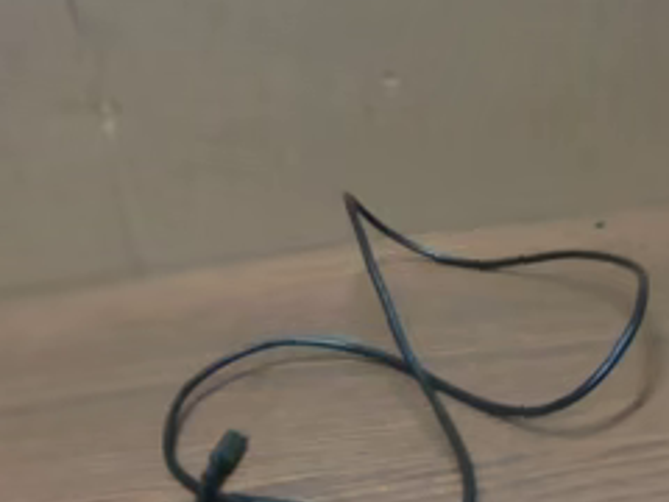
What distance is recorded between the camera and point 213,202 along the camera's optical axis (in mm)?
631

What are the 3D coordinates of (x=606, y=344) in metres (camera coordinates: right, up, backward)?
(0.142, -0.049, -0.469)

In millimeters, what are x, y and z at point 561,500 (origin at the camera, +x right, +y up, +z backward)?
(94, -103, -368)

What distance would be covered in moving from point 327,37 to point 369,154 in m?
0.082

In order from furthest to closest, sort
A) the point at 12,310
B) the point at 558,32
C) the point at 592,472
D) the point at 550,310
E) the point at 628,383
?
the point at 12,310 > the point at 558,32 > the point at 550,310 > the point at 628,383 > the point at 592,472

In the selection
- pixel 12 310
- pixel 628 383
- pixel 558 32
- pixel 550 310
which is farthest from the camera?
pixel 12 310

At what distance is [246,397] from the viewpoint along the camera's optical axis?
1.568 feet

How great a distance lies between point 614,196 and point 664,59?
0.095 m

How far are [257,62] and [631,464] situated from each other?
349 mm

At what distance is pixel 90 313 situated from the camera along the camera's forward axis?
605 mm

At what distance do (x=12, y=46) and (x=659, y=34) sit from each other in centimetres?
41.7

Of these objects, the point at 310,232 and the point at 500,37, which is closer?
the point at 500,37

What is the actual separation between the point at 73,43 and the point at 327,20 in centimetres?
16.6

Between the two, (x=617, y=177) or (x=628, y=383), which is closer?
(x=628, y=383)

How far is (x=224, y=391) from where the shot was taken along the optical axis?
1.599 ft

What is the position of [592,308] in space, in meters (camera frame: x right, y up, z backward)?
(0.145, -0.032, -0.507)

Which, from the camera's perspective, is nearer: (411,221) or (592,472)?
(592,472)

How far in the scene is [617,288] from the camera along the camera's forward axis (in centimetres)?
52.3

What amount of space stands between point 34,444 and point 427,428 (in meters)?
0.205

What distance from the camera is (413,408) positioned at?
1.463 feet

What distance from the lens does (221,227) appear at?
2.092 feet

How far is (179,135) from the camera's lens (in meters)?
0.614

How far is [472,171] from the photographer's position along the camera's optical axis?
0.616 metres
